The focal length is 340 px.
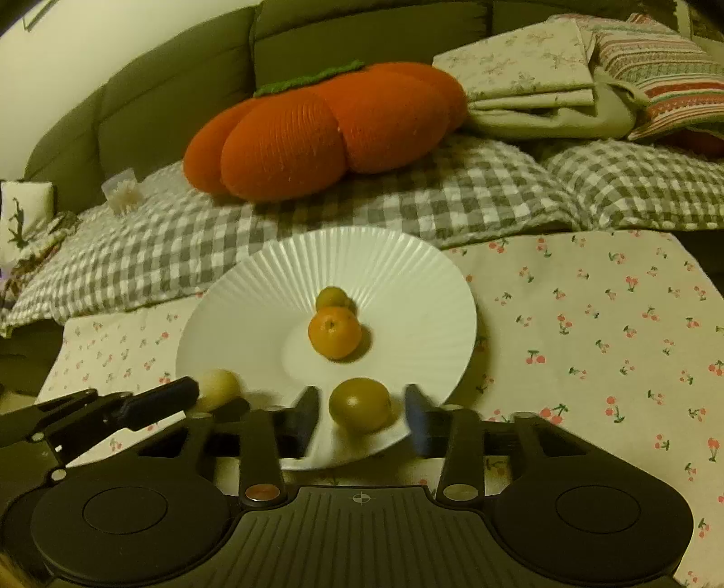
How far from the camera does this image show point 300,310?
279mm

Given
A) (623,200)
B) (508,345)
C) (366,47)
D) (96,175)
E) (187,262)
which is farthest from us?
(96,175)

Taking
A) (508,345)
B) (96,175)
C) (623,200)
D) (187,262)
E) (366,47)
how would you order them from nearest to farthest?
(508,345), (623,200), (187,262), (366,47), (96,175)

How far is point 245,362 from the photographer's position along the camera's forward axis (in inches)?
9.54

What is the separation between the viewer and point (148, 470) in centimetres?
5.6

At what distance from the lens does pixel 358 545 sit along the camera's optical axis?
0.04 metres

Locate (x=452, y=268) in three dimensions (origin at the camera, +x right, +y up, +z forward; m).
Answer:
(0.064, 0.032, 0.236)

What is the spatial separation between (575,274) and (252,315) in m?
0.28

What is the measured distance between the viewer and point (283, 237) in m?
0.33

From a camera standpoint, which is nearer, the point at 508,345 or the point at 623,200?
the point at 508,345

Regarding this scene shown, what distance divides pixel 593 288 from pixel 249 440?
0.913ft

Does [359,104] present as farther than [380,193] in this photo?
No

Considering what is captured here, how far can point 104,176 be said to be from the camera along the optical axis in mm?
790

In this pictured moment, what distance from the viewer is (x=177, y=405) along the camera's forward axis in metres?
0.17

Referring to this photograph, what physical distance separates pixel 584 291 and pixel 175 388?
304 millimetres

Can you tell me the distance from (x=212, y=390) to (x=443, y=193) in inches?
10.57

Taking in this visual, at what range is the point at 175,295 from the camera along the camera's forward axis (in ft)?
1.13

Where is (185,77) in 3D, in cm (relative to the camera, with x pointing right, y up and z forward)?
(-47.8, 63.4, 64.8)

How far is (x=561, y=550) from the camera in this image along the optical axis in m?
0.04

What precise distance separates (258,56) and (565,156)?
74.6 cm

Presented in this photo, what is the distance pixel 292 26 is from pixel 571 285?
841 mm

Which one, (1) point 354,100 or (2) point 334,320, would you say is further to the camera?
(1) point 354,100

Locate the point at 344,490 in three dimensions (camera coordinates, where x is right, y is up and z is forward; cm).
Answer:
(-0.4, -3.4, 5.9)
